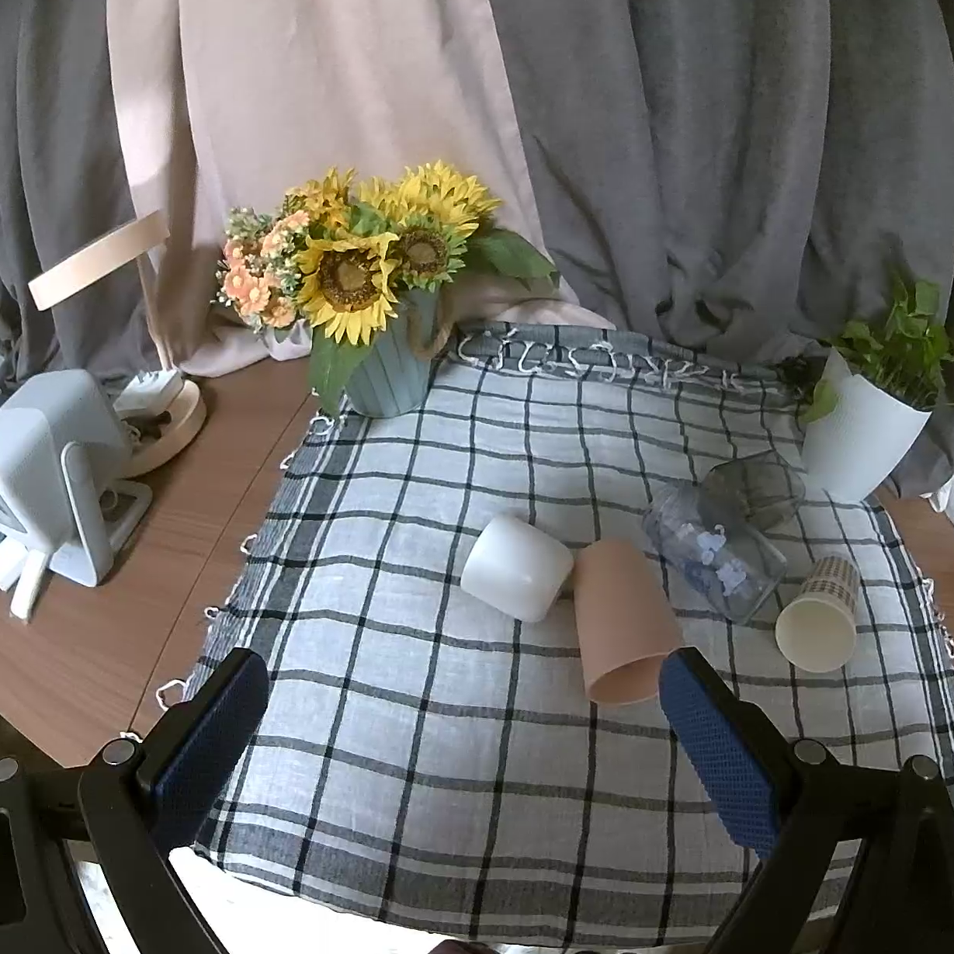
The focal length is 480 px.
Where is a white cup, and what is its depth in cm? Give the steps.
Location: (518, 569)
Edge pixels: (474, 545), (558, 591)
Size in the image = √((558 - 474)² + (591 - 545)²) = 96 px
Actual size ≈ 6.6 cm
Distance = focal length × actual size / size in the image = 480 × 6.6 / 96 = 33.0 cm
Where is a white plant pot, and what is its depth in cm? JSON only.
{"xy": [850, 449], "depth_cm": 38.0}
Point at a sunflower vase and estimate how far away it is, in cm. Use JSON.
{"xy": [389, 383], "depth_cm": 48.8}
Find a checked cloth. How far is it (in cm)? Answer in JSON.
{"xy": [431, 775], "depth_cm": 28.0}
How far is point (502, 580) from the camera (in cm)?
32.2
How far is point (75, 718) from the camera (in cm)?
29.1
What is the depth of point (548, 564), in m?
0.323
